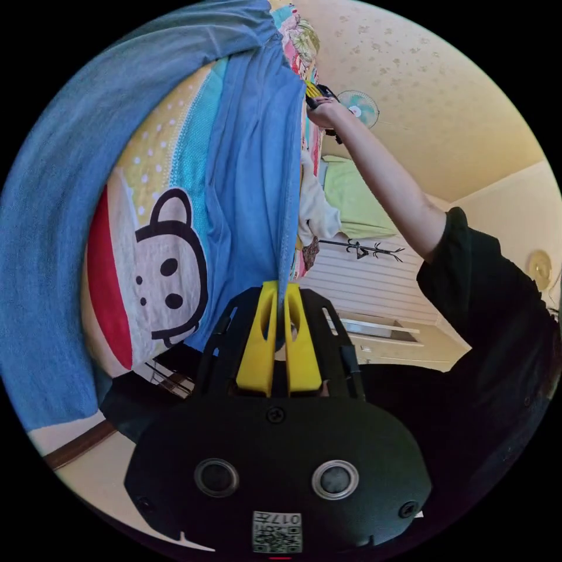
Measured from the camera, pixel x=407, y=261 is 2203 mm away.
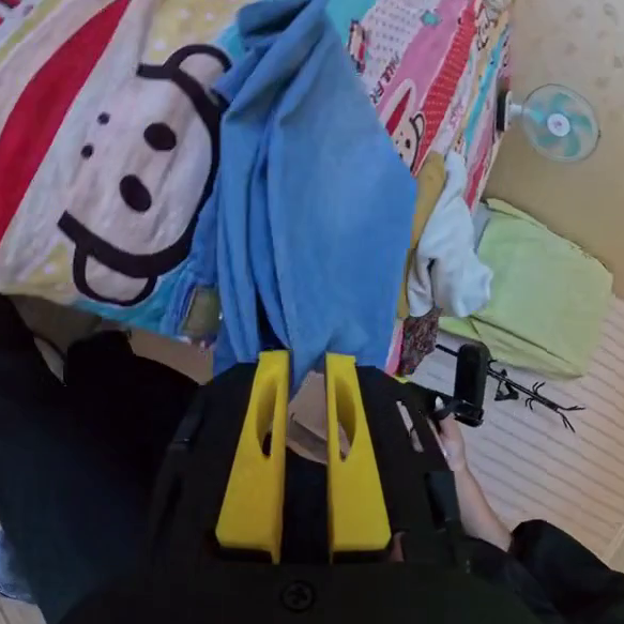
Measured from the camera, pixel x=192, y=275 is 245 mm away.
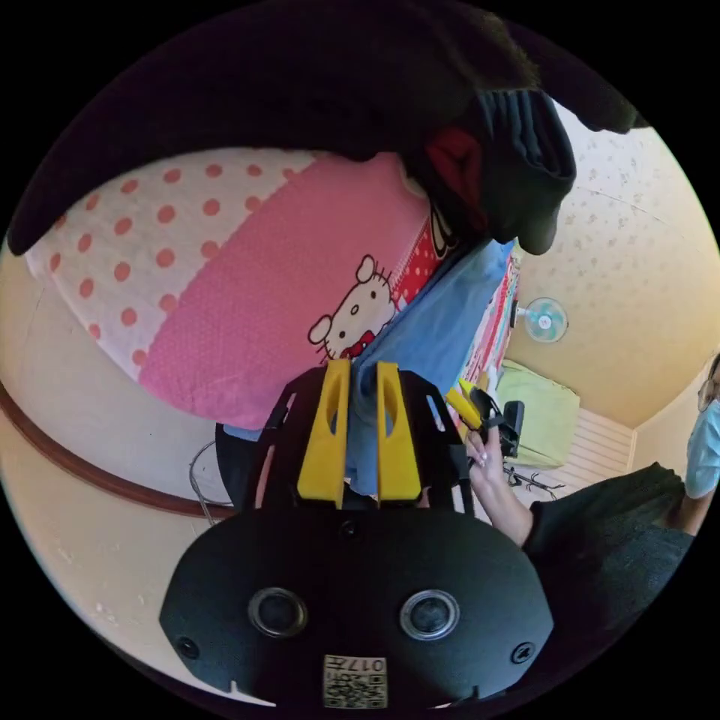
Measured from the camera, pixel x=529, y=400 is 2076 mm away.
